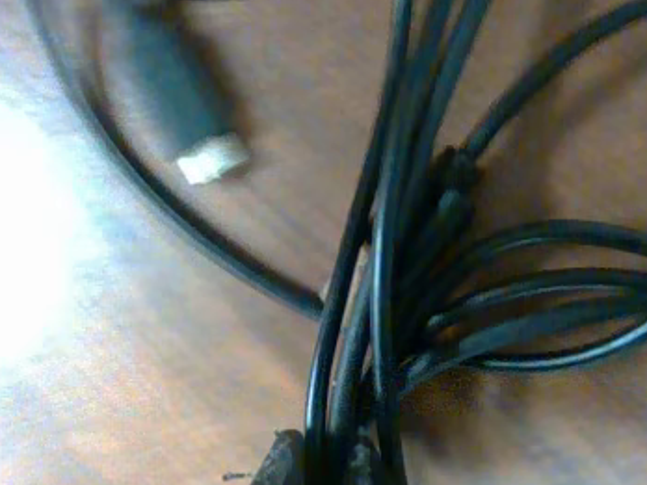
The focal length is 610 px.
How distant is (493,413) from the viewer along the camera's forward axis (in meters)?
0.103

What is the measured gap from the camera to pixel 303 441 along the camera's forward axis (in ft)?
0.297

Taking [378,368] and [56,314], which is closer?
[378,368]

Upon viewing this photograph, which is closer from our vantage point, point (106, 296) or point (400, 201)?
point (400, 201)

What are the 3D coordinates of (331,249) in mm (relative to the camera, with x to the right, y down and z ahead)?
(2, 1, 111)

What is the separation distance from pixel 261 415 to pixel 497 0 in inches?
3.38

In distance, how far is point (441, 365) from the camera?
10.1 centimetres

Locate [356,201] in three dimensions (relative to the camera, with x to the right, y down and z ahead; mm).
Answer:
(6, -7, 107)

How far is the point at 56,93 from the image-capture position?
12.6 cm

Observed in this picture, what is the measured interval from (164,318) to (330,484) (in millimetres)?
49

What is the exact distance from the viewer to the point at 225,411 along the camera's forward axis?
116 millimetres

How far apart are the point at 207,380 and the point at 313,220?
0.123ft

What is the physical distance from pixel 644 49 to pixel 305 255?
67 mm

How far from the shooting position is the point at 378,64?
108 mm

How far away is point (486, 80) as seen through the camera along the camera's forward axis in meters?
0.103

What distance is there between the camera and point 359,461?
0.080 metres

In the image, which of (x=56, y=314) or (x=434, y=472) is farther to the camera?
(x=56, y=314)

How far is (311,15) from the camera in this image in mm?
112

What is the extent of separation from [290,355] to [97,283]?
4.3 centimetres

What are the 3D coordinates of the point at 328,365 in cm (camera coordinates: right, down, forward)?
(0.1, 2.1, 10.3)

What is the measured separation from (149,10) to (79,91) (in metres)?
0.022
